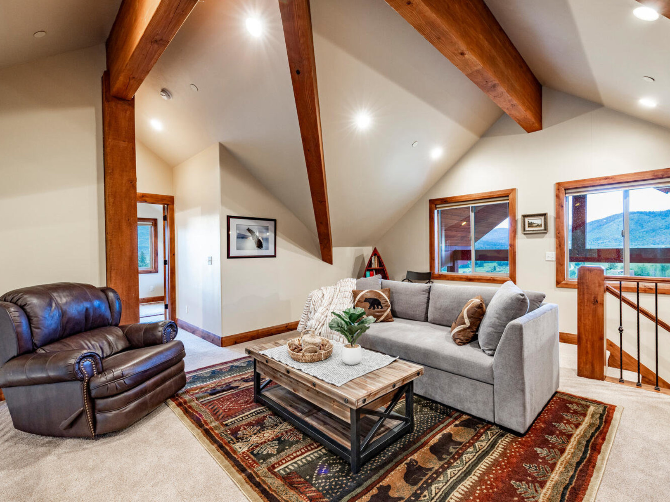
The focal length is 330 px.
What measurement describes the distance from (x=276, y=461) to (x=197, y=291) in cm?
336

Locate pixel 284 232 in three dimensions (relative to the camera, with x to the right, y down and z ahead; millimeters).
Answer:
(-747, -278, 4910)

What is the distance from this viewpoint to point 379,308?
11.1 feet

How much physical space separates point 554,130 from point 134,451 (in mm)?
5312

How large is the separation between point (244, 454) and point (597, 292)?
3.13m

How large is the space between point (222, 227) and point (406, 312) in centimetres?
254

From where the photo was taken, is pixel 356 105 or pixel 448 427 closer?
pixel 448 427

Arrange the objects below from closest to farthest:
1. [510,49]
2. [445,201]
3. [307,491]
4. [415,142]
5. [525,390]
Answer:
[307,491]
[525,390]
[510,49]
[415,142]
[445,201]

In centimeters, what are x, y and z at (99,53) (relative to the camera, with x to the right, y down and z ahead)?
(-234, -197, 337)

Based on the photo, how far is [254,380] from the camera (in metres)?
2.62

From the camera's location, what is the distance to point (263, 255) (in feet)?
15.3

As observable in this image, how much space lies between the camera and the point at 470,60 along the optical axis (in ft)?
8.23

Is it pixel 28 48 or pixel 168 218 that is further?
pixel 168 218

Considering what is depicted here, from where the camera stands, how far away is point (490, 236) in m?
4.84

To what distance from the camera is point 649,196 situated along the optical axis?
3.56 metres

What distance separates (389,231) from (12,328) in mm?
4936

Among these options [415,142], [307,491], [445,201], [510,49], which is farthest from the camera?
[445,201]

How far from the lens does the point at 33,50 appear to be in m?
2.91

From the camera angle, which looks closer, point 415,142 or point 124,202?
point 124,202

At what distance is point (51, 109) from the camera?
315 cm

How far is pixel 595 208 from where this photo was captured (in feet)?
12.8

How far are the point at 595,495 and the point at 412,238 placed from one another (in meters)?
4.32

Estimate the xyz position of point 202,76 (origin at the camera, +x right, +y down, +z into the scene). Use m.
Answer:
(-1.33, -1.75, 3.35)
